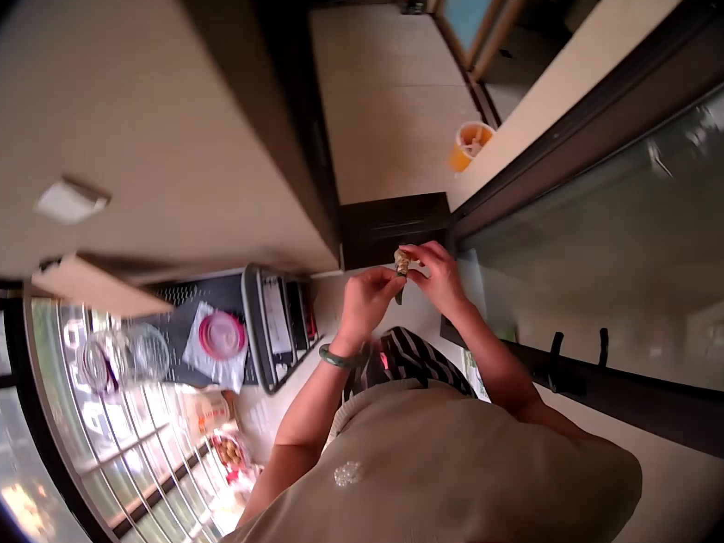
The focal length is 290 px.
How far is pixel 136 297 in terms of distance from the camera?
2.201 feet

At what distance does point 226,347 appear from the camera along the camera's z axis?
67.3 centimetres

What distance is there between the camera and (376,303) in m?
0.395

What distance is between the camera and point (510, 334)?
1.258 m

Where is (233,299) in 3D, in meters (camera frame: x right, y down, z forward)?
(-0.333, 0.075, 0.686)

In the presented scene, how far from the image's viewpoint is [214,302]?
27.25 inches

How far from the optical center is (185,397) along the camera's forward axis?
3.471ft

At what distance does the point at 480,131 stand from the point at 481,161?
369 mm

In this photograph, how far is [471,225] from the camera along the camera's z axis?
1.186 m

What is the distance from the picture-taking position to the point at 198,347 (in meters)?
0.683

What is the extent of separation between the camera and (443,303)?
0.442 metres

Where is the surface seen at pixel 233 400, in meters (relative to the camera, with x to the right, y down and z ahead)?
(-0.730, 0.739, 1.385)

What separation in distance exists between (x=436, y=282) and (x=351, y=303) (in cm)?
14.5

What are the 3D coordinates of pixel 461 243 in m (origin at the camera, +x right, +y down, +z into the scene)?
(0.542, -0.149, 1.482)
